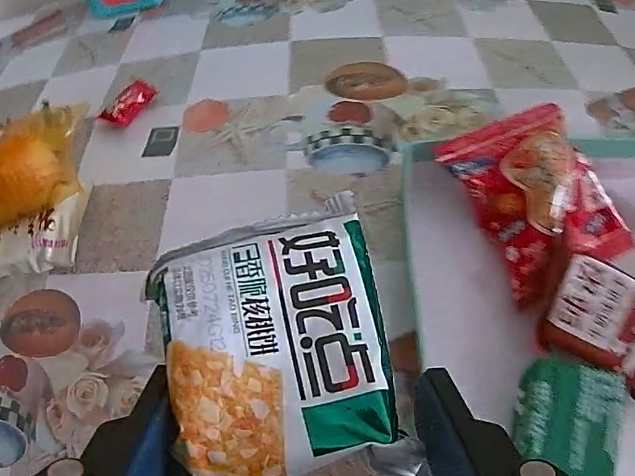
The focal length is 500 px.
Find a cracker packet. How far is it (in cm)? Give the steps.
Position in the image: (270, 311)
Edge pixels: (167, 372), (381, 324)
Size in pixels = sqrt((381 - 167)**2 + (372 - 324)**2) = 219 px
Actual size ~ 4.9 cm
Depth = focal length * actual size / size in pixels = 500 * 4.9 / 219 = 11.2 cm
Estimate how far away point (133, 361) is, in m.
0.223
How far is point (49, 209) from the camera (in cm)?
25.1
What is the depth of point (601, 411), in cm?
15.8
